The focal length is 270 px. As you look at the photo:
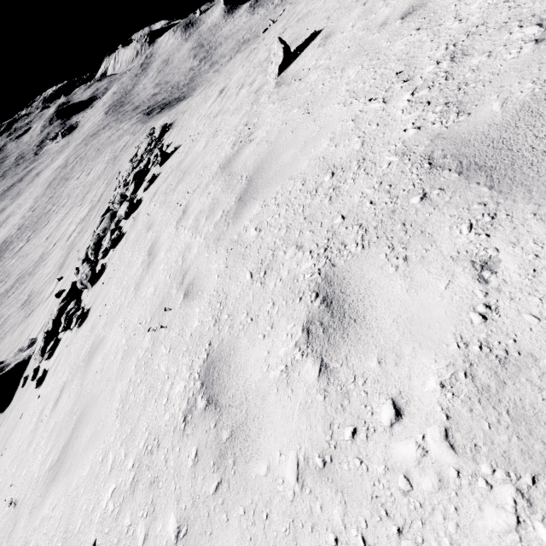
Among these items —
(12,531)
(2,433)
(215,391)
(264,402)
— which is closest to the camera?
(264,402)

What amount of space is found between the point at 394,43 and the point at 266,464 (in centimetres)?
421

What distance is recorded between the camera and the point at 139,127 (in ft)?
113

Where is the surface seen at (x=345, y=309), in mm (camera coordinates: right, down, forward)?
(417, 210, 1581)

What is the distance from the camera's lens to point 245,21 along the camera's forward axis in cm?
7319

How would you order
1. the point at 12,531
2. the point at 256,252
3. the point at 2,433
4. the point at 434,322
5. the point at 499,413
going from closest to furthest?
the point at 499,413, the point at 434,322, the point at 256,252, the point at 12,531, the point at 2,433

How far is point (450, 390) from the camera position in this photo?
3.48ft

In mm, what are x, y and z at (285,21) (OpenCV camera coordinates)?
(563, -11439, 12430)

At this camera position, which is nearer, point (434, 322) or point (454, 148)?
point (434, 322)

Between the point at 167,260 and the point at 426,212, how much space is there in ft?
12.8

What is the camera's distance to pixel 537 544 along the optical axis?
763 mm

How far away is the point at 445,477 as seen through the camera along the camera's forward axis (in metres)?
0.96

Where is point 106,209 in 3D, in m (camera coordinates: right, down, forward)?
(-8.59, -3.27, 14.05)

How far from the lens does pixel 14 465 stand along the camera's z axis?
18.3 feet

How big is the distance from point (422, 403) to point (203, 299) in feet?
7.40

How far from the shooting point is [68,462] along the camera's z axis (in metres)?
3.47

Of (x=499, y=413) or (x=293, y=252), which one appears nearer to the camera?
(x=499, y=413)

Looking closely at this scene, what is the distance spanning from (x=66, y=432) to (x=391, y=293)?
16.8 ft

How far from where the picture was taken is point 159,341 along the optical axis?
320cm

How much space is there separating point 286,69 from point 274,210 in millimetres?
4845

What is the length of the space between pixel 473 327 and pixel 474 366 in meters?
0.16

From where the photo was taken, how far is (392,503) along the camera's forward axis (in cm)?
103

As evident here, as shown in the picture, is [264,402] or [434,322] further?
[264,402]
